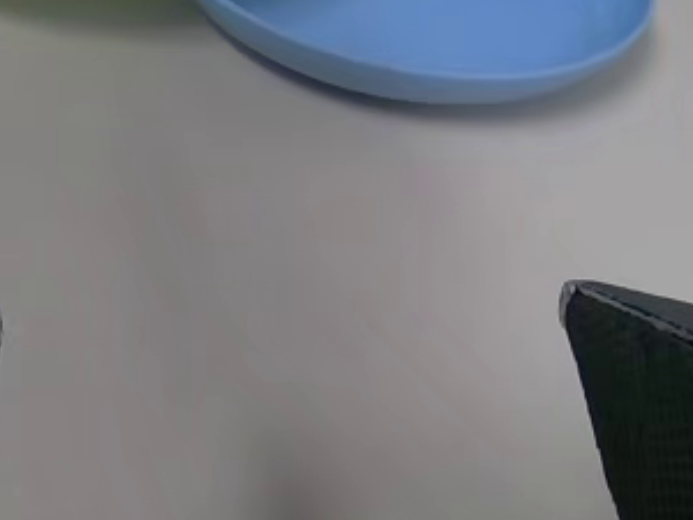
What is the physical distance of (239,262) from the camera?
248 mm

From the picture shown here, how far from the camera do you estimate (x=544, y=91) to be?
312 mm

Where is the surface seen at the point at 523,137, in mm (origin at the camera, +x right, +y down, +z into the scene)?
(56, -40, 313)

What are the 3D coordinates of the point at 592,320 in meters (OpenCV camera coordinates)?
(0.025, 0.006, 0.100)

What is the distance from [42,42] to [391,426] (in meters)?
0.185

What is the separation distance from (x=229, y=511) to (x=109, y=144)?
13.0cm

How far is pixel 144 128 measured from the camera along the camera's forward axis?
0.282 meters

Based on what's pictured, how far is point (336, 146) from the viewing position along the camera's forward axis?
292mm

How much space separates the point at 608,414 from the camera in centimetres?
9.7

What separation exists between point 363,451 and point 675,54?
239 millimetres

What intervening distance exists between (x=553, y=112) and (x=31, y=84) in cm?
17.7

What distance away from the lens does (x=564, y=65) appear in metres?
0.306

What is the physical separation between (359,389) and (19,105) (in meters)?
0.145

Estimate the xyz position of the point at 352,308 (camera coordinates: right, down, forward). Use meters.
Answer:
(0.001, 0.013, 0.243)

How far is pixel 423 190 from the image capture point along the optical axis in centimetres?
28.4

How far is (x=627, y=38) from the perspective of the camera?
327 millimetres

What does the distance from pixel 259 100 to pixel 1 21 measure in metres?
0.099

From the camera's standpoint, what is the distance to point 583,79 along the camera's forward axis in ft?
1.143
